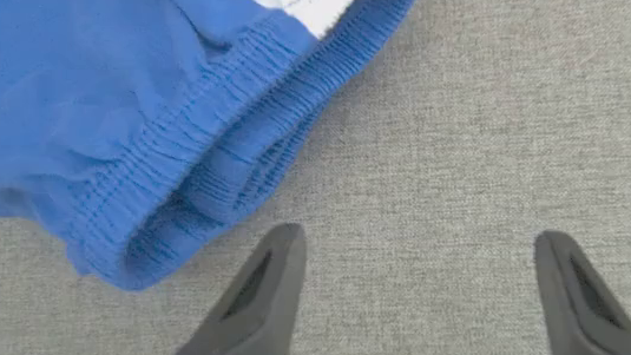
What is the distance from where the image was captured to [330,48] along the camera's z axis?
0.555ft

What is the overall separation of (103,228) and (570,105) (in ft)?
0.433

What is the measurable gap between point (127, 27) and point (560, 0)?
13.1cm

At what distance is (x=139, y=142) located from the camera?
0.501ft

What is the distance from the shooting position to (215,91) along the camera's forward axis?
0.152 m

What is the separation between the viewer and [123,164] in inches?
6.01

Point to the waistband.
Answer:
[232,120]

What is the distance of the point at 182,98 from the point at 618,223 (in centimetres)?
12.2

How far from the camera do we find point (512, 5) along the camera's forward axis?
178 mm

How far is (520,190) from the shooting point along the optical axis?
0.539 ft

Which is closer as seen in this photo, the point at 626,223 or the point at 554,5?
the point at 626,223

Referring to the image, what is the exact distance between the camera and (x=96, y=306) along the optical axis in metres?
0.210

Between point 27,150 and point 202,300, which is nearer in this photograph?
point 27,150

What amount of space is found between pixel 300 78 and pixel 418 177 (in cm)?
4.6

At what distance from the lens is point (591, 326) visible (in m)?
0.078

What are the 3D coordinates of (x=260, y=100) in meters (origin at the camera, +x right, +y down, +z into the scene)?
(-0.014, -0.020, 0.155)

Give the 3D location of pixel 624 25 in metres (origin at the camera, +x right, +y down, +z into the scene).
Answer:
(0.092, -0.046, 0.164)

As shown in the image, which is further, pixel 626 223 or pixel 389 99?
pixel 389 99
